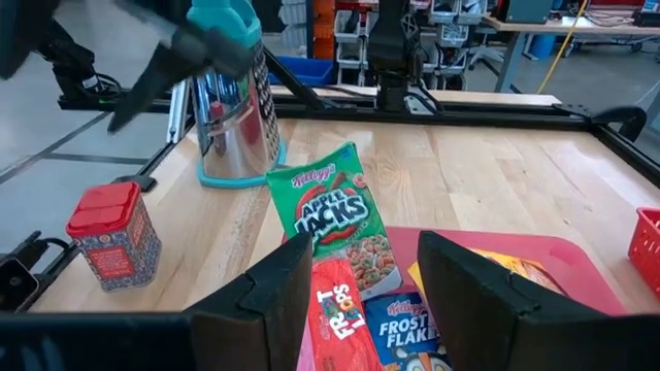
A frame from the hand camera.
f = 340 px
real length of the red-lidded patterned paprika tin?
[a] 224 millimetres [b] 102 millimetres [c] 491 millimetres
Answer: b
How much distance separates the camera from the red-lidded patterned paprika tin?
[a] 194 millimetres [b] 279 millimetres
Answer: b
